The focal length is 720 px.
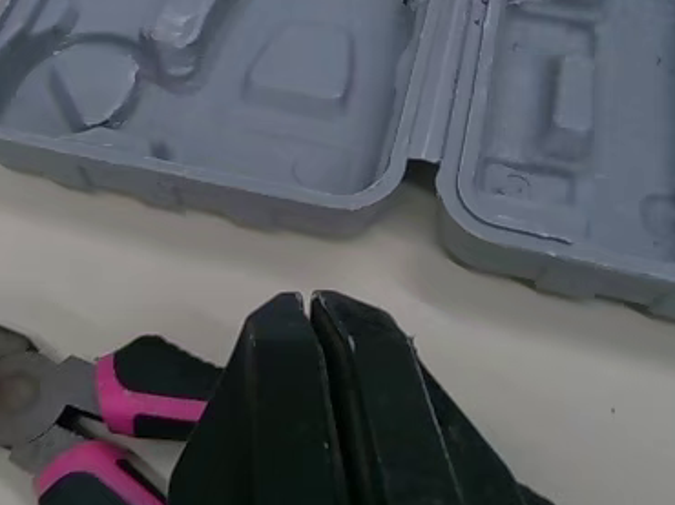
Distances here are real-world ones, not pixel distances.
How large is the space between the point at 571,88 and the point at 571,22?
2.3cm

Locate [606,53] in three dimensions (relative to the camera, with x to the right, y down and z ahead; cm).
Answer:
(7.2, -5.3, 20.0)

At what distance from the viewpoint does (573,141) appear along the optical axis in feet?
0.606

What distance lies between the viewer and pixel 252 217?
178 millimetres

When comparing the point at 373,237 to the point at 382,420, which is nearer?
the point at 382,420

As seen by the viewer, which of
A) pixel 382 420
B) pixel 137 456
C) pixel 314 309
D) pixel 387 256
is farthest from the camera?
pixel 387 256

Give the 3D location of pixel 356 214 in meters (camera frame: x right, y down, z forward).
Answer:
(0.004, -0.009, 0.169)

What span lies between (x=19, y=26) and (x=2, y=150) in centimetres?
3.8

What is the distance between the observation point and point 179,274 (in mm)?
174

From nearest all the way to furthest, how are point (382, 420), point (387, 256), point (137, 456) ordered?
point (382, 420), point (137, 456), point (387, 256)

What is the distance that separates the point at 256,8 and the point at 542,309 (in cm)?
11.8

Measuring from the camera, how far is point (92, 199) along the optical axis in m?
0.183

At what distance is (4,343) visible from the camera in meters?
0.150

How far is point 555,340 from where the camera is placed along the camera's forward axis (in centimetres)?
16.8

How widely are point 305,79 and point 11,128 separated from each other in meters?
0.082

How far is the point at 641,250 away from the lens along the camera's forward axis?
17.4 cm

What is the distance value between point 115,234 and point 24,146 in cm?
3.2

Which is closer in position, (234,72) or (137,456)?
(137,456)

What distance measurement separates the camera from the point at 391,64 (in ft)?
0.659

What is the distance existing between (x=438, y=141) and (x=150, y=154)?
0.241 feet

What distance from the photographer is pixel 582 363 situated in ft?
0.545

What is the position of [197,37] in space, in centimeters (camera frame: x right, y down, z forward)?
(-3.9, -6.1, 19.7)
